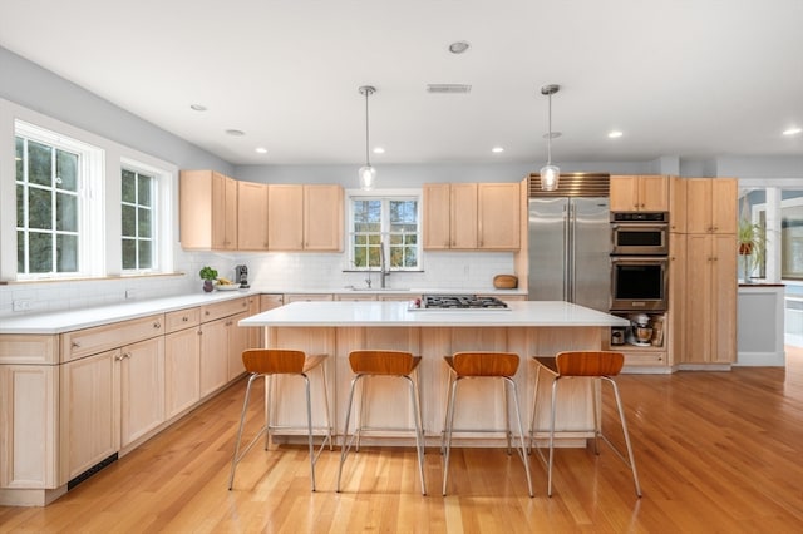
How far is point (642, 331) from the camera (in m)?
4.66
